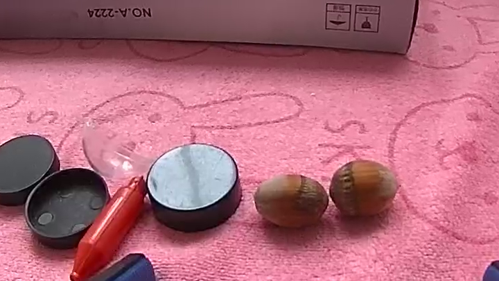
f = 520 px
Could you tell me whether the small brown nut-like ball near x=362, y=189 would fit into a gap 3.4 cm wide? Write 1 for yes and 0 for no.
1
